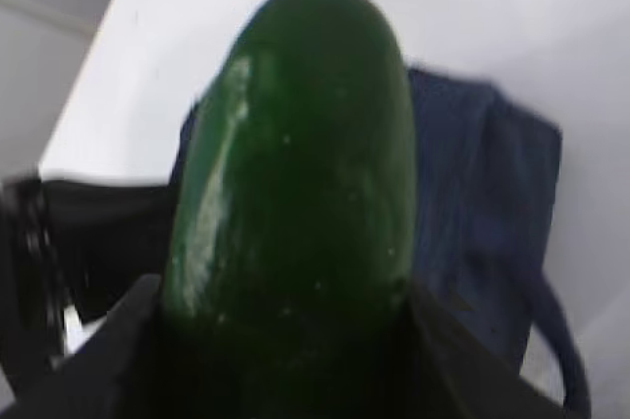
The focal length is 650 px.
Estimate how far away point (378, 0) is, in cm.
50.7
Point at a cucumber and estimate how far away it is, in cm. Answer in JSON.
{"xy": [284, 287], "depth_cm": 9.5}
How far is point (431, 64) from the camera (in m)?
0.47
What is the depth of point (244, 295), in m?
0.10
